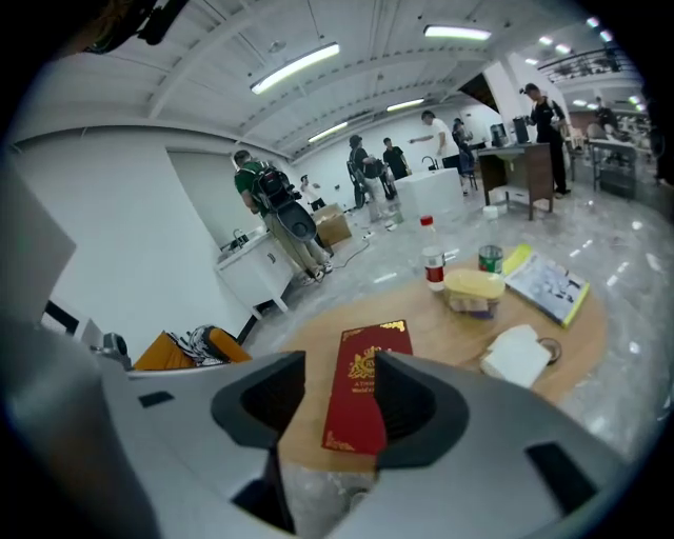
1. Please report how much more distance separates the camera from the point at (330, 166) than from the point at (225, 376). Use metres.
4.36 meters
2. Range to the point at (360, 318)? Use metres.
0.50 meters
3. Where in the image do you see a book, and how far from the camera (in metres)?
(365, 392), 0.26 meters
